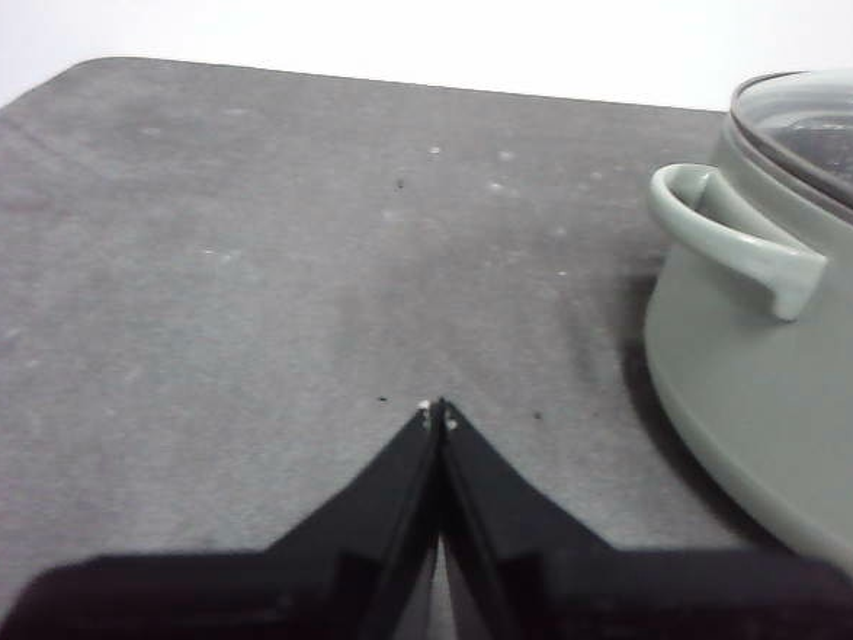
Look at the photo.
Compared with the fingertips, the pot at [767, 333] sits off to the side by 112 mm to the right.
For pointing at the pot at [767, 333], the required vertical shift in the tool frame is down.
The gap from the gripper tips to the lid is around 272 mm.
